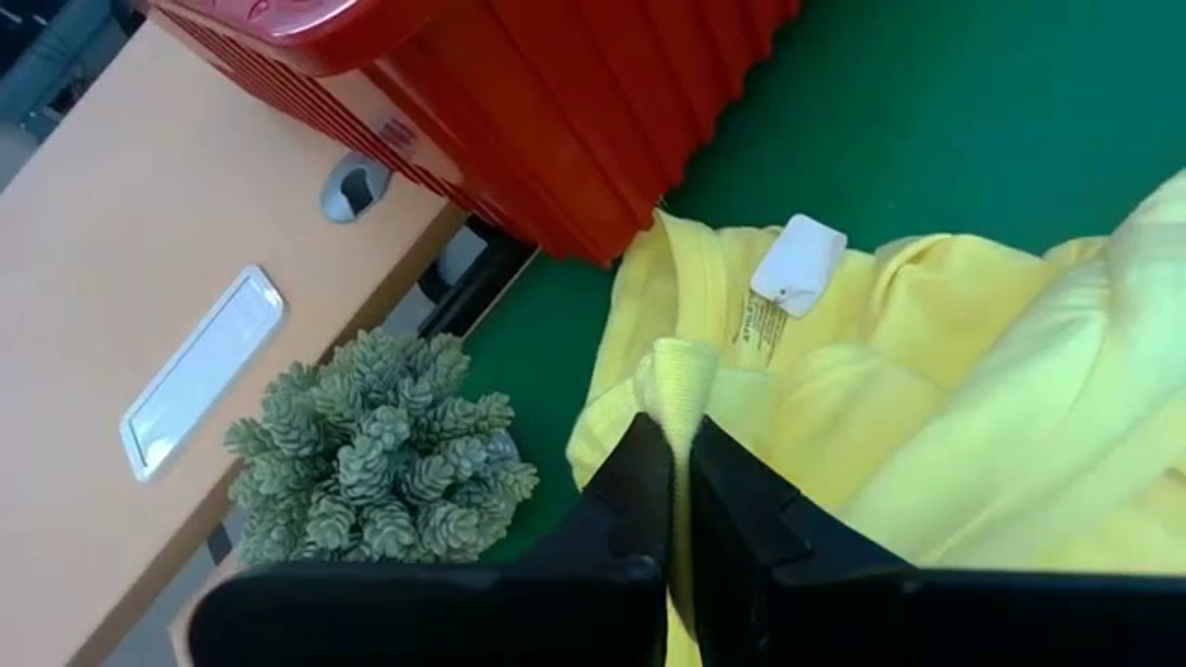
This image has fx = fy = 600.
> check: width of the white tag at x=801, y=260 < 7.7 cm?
Yes
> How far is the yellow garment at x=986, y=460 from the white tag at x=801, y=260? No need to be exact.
13 cm
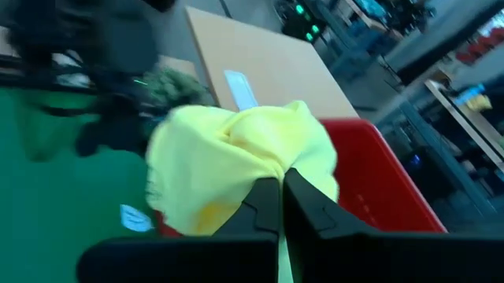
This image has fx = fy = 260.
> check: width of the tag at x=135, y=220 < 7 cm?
Yes
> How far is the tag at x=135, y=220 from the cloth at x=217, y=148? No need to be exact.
46 cm
